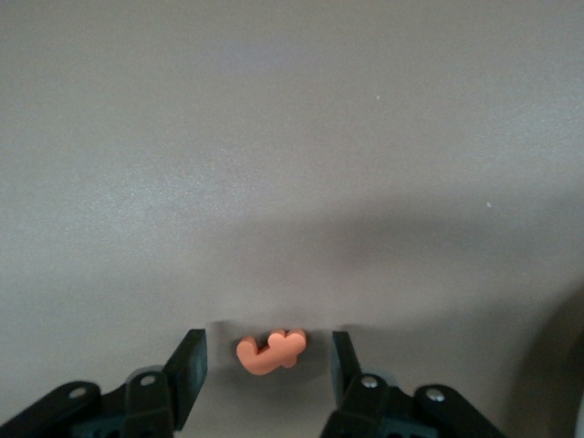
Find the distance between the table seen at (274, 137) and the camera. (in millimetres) Around 165 millimetres
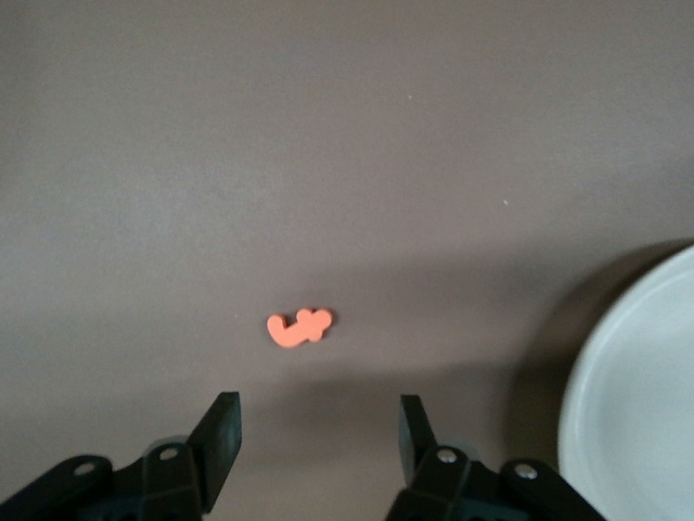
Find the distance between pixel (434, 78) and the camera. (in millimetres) Around 205 millimetres
